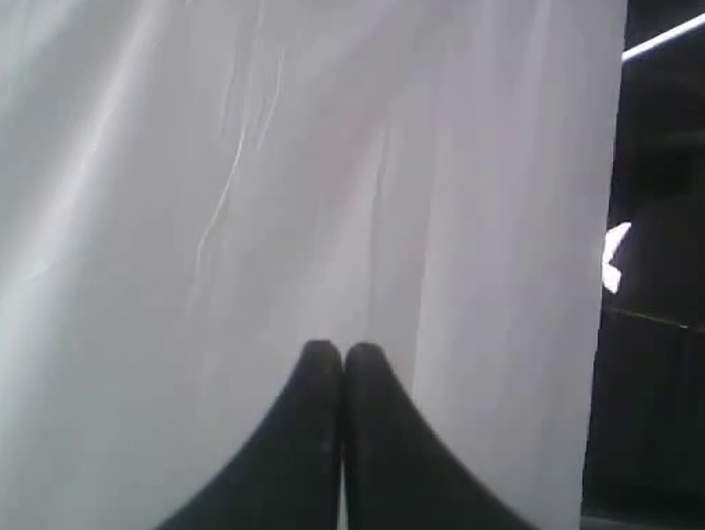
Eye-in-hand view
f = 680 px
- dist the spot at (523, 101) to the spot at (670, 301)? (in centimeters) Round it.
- about 88cm
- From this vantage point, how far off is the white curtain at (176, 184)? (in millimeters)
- about 604mm
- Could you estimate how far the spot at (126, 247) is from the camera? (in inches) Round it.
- about 24in
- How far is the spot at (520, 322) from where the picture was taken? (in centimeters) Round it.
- about 64cm
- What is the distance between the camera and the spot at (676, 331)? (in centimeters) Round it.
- about 134cm
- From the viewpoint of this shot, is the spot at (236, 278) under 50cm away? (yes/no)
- no
